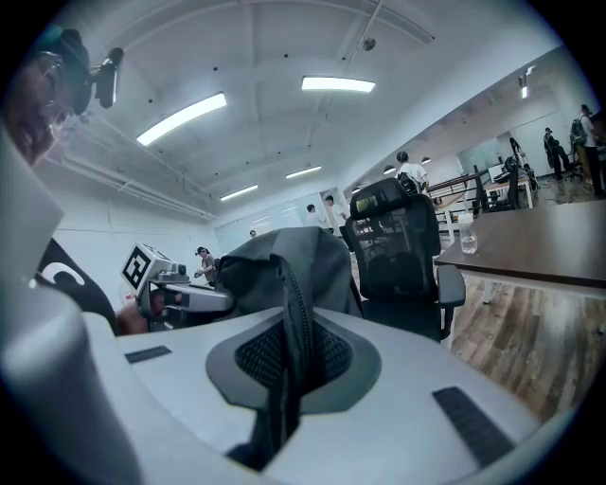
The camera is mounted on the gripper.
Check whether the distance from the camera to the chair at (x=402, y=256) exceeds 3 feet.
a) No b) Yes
a
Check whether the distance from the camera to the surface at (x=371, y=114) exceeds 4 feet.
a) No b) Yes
b
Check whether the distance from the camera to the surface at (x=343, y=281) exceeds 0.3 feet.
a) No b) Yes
b
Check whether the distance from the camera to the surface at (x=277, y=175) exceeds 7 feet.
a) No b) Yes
b
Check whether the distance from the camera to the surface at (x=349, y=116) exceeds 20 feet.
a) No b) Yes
a
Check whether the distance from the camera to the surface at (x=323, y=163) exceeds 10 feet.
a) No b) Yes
b
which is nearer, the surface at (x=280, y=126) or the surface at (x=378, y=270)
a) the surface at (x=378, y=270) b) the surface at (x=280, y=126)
a
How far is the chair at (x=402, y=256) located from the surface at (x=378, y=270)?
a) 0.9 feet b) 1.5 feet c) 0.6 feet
c
